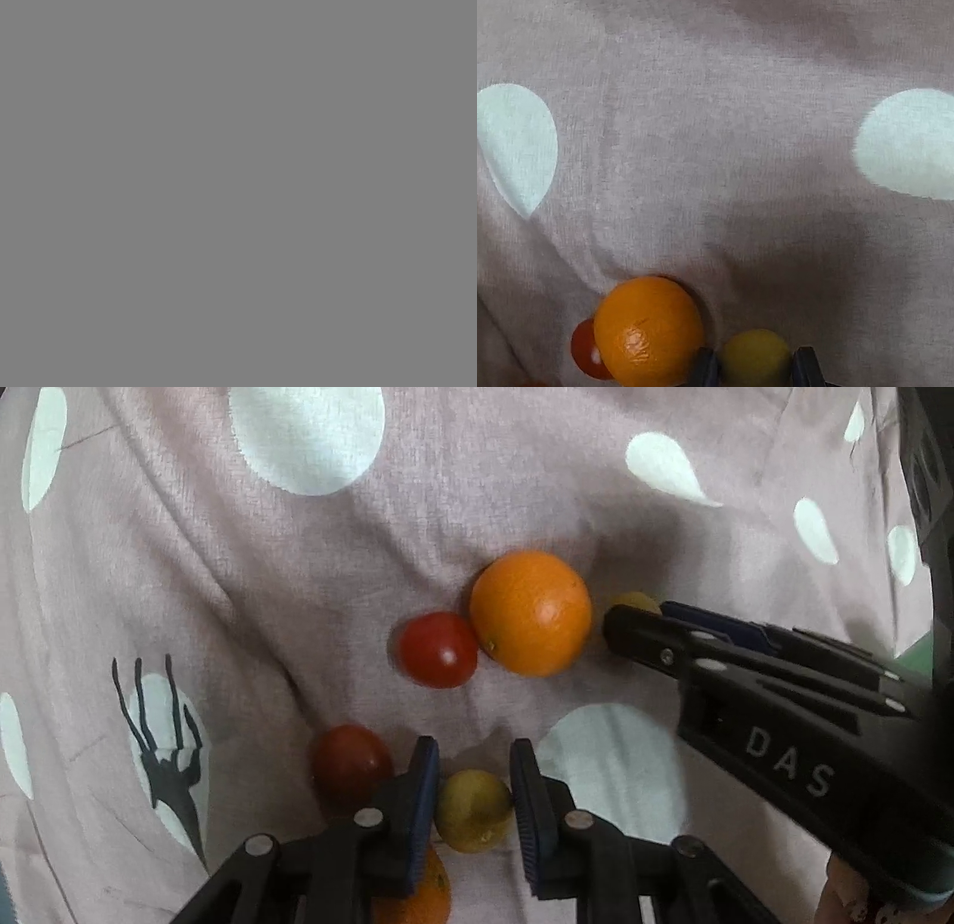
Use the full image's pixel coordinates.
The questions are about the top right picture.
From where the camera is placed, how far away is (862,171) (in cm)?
12.6

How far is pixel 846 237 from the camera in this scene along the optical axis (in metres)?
0.112

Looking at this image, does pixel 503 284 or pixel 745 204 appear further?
pixel 503 284

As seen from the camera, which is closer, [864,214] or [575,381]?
[864,214]

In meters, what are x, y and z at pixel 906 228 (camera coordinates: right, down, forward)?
(0.061, 0.010, 0.104)

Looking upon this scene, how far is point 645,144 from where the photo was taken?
149 millimetres

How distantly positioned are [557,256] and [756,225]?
0.096 metres

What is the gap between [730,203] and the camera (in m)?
0.132

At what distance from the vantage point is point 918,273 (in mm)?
99

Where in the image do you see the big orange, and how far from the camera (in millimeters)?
(647, 333), 112 millimeters

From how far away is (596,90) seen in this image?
0.510 feet

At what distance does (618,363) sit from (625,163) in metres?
0.080

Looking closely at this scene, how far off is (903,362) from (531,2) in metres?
0.230

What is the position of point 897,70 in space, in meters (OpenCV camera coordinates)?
(0.074, -0.056, 0.133)

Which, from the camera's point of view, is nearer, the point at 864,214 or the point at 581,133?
the point at 864,214

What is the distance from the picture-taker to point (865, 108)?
0.464ft

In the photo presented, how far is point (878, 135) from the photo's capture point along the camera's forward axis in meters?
0.137

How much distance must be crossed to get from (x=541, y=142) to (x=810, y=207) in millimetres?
122
